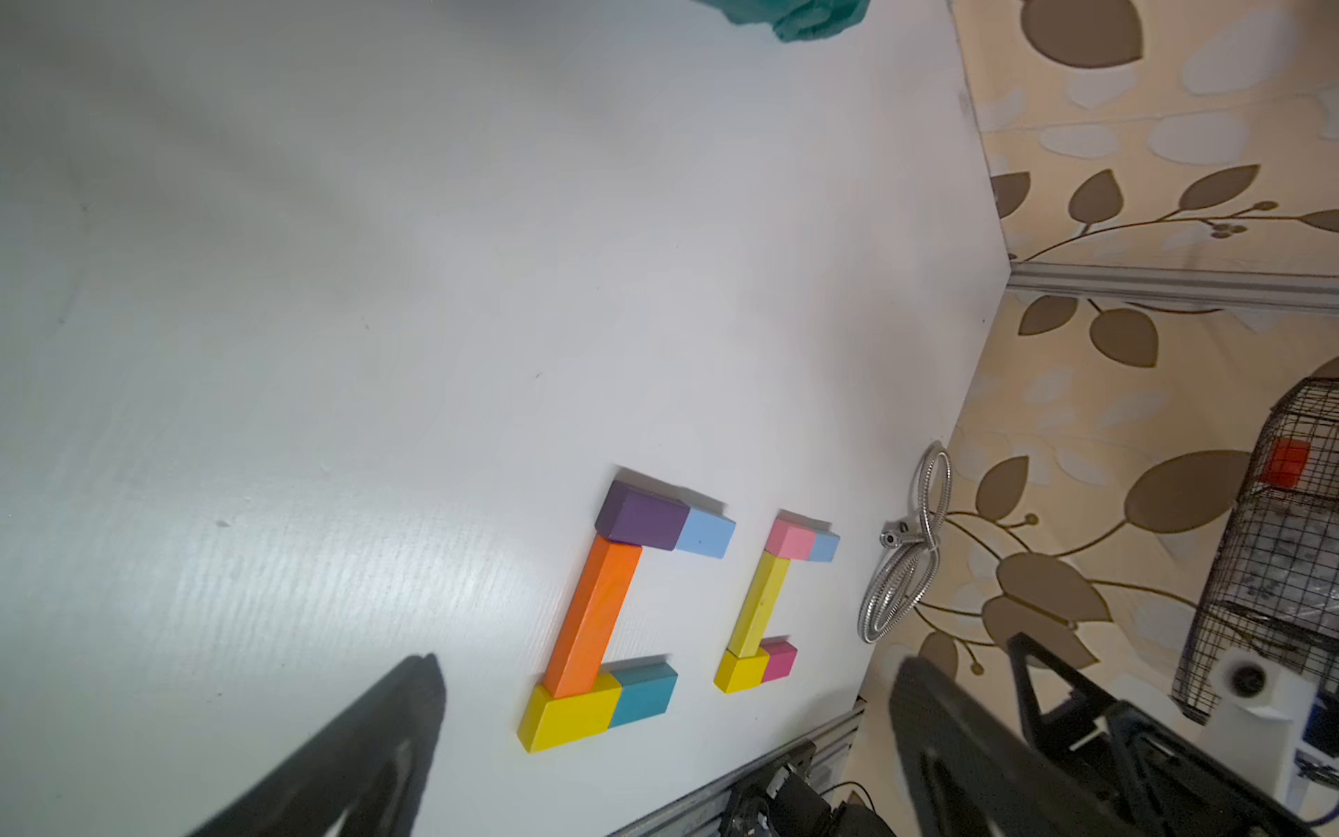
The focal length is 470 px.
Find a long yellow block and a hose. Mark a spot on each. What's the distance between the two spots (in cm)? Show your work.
Long yellow block: at (560, 719), depth ≈ 27.2 cm
Hose: at (909, 565), depth ≈ 63.3 cm
Gap in the image plane ≈ 39.0 cm
Depth gap = 63.3 - 27.2 = 36.1 cm
Straight-line distance = sqrt(gap in the image plane^2 + depth gap^2) = sqrt(39.0^2 + 36.1^2) = 53.1 cm
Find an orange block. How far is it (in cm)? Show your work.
Pixel: (611, 565)
Edges: (563, 697), (618, 543)
Size in the image = sqrt((618 - 563)^2 + (697 - 543)^2) = 164 px
Real size ≈ 9.0 cm
Distance = focal length * real size / size in the image = 470 * 9.0 / 164 = 25.8 cm
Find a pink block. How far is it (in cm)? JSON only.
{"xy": [792, 538], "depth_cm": 41.7}
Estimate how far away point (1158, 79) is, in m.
0.428
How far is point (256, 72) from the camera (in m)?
0.138
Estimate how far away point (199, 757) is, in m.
0.170
